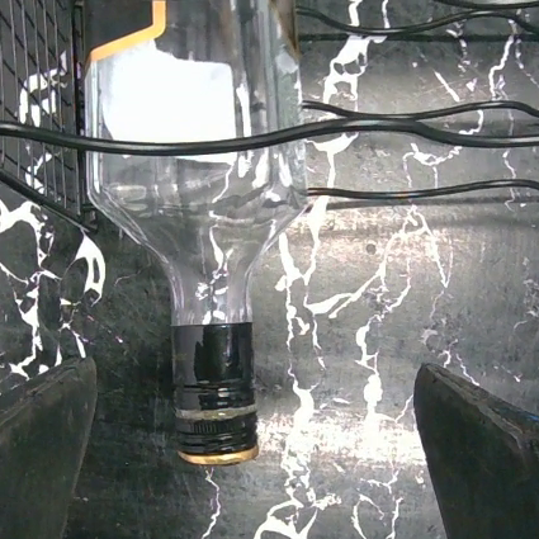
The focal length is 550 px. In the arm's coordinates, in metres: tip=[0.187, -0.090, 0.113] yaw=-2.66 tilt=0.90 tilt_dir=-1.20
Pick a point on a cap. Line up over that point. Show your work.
Cap: pixel (213, 348)
Where the gripper would land: (240, 364)
Offset right in the image ~ -0.009 m
Offset up in the image ~ 0.006 m
Image right, in the arm's axes = (cos(yaw), sin(yaw)) = (cos(-2.66), sin(-2.66)) = (-0.886, -0.463)
Image up, in the arm's axes = (-sin(yaw), cos(yaw)) = (0.463, -0.886)
Move = offset right * image right + offset up * image up = -0.009 * (-0.886, -0.463) + 0.006 * (0.463, -0.886) = (0.011, -0.001) m
Target = tip + move = (0.187, -0.090) + (0.011, -0.001) = (0.198, -0.091) m
Length of the move = sqrt(0.011**2 + (-0.001)**2) = 0.011 m
Lined up before the move (within 0.02 m)? 0.011 < 0.02, so yes
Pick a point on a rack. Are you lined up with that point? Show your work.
Rack: pixel (15, 132)
Where the gripper would land: (240, 364)
Offset right in the image ~ -0.056 m
Offset up in the image ~ 0.056 m
Image right, in the arm's axes = (cos(yaw), sin(yaw)) = (cos(-2.66), sin(-2.66)) = (-0.886, -0.463)
Image up, in the arm's axes = (-sin(yaw), cos(yaw)) = (0.463, -0.886)
Move = offset right * image right + offset up * image up = -0.056 * (-0.886, -0.463) + 0.056 * (0.463, -0.886) = (0.076, -0.024) m
Target = tip + move = (0.187, -0.090) + (0.076, -0.024) = (0.263, -0.114) m
Length of the move = sqrt(0.076**2 + (-0.024)**2) = 0.080 m
Lined up (within 0.02 m)? 0.080 >= 0.02, so no
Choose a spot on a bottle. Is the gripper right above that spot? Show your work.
Bottle: pixel (190, 66)
Where the gripper would land: (240, 364)
Offset right in the image ~ -0.018 m
Offset up in the image ~ 0.096 m
Image right, in the arm's axes = (cos(yaw), sin(yaw)) = (cos(-2.66), sin(-2.66)) = (-0.886, -0.463)
Image up, in the arm's axes = (-sin(yaw), cos(yaw)) = (0.463, -0.886)
Move = offset right * image right + offset up * image up = -0.018 * (-0.886, -0.463) + 0.096 * (0.463, -0.886) = (0.060, -0.077) m
Target = tip + move = (0.187, -0.090) + (0.060, -0.077) = (0.247, -0.167) m
Length of the move = sqrt(0.060**2 + (-0.077)**2) = 0.098 m
Lined up (within 0.02 m)? 0.098 >= 0.02, so no
